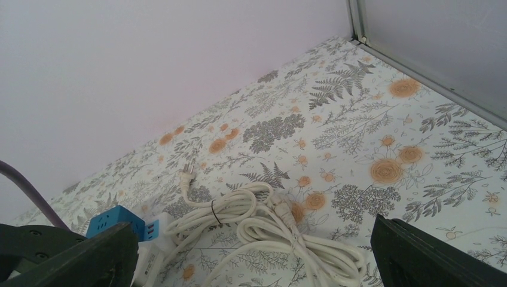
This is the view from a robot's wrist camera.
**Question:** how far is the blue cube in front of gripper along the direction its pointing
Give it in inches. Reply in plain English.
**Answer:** About 9.0 inches along the axis.

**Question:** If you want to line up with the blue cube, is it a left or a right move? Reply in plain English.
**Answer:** Pretty sure it's left.

